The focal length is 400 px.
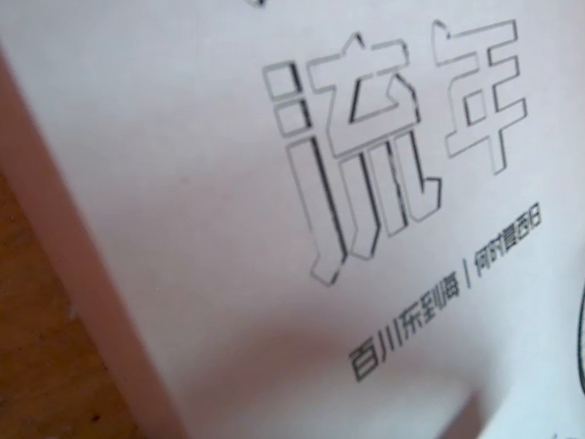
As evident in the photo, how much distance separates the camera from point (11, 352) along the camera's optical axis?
0.282 feet

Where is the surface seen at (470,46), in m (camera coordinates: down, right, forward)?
(-0.035, 0.039, 0.083)

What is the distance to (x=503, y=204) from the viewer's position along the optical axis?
9.4cm

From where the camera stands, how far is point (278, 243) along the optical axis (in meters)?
0.066

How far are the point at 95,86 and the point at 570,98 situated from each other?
11.9 cm

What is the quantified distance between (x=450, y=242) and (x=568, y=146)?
0.059 m

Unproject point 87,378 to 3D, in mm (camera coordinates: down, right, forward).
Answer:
(32, -42, 92)

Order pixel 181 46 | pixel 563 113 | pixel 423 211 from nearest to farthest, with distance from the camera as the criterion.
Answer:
pixel 181 46, pixel 423 211, pixel 563 113

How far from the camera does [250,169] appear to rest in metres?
0.063

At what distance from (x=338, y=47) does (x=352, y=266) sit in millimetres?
35

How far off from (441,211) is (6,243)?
84 mm

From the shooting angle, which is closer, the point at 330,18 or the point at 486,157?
the point at 330,18

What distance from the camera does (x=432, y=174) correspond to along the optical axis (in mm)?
80

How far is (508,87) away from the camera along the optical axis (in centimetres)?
9.1

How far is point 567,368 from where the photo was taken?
12.2cm

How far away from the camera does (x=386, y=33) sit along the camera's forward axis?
0.237ft

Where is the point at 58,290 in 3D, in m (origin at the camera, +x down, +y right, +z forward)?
(0.013, -0.045, 0.088)

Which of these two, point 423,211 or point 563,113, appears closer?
point 423,211

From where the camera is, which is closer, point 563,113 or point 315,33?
point 315,33

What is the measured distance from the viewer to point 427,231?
0.080 metres

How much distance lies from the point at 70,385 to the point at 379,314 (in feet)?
0.215

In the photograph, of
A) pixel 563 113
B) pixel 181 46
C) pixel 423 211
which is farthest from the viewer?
pixel 563 113
